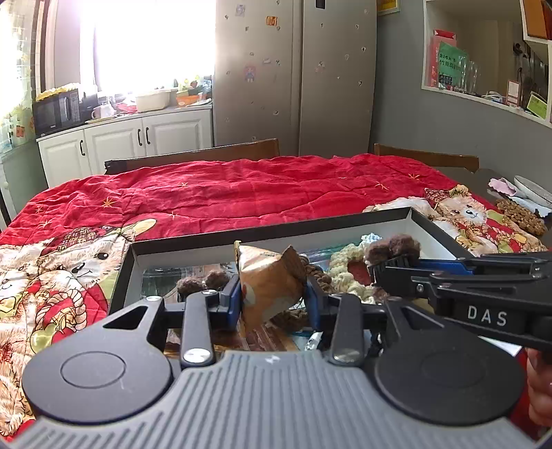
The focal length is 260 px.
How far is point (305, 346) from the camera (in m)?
0.164
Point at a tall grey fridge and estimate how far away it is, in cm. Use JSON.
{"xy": [296, 64], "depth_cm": 113.3}
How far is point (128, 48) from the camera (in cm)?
146.0
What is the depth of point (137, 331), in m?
0.068
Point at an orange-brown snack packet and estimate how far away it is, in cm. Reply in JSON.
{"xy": [273, 279], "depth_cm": 12.7}
